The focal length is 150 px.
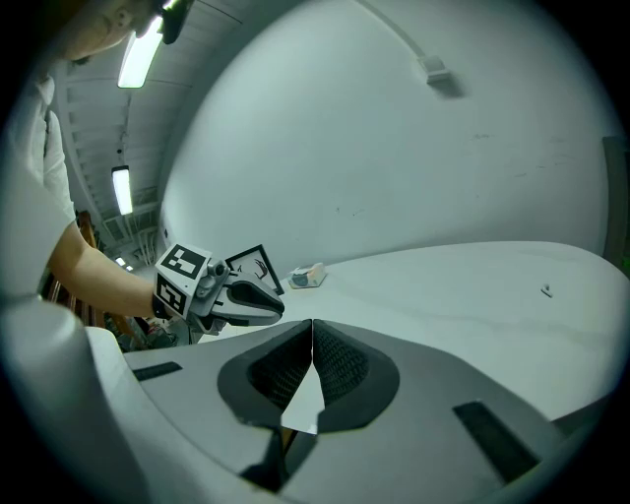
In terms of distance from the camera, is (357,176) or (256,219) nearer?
(357,176)

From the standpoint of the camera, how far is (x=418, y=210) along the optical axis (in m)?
0.44

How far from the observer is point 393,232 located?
20.11 inches

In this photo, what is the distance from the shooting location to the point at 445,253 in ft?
1.20

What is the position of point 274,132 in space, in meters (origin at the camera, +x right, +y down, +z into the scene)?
(-0.190, -0.540, 0.569)

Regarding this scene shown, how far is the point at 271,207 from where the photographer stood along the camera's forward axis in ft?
2.39

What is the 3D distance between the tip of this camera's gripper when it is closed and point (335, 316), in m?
0.25

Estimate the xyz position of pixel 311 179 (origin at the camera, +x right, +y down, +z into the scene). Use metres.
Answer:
(-0.016, -0.289, 0.582)

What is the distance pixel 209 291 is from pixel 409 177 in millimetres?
603

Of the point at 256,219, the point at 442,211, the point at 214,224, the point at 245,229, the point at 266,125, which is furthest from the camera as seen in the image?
the point at 214,224

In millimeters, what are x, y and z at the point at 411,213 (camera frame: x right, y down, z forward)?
(334, -126, 456)

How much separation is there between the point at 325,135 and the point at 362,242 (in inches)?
17.54

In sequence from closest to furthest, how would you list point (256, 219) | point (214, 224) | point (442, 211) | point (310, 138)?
point (442, 211) < point (310, 138) < point (256, 219) < point (214, 224)

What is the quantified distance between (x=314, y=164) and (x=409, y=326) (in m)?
0.60

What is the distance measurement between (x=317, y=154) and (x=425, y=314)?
615mm

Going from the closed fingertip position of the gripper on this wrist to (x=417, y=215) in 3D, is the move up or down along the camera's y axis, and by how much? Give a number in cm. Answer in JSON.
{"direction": "up", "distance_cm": 17.2}

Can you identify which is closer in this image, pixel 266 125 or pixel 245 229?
pixel 266 125

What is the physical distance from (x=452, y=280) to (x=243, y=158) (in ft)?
3.30

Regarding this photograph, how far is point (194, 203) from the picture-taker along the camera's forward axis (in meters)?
1.15

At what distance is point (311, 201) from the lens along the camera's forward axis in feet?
2.02

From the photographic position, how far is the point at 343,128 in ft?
1.48

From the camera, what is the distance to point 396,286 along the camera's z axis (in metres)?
0.34

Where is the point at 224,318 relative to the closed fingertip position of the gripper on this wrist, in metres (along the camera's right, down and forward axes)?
(-0.121, 0.045, 0.075)

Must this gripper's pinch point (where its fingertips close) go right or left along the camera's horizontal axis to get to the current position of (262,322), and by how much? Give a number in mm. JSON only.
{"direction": "left", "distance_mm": 71}

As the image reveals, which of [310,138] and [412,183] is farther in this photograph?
[310,138]

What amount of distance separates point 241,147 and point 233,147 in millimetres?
80

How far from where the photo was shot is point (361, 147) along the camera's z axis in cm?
45.1
